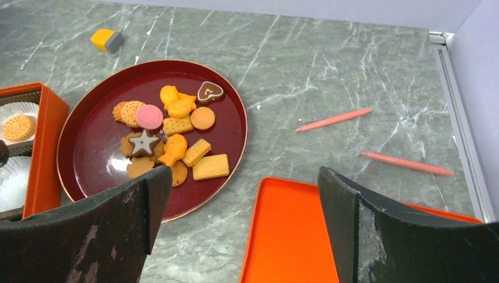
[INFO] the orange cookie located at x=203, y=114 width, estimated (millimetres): 40
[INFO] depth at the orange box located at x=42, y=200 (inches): 14
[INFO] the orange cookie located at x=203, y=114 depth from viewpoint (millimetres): 435
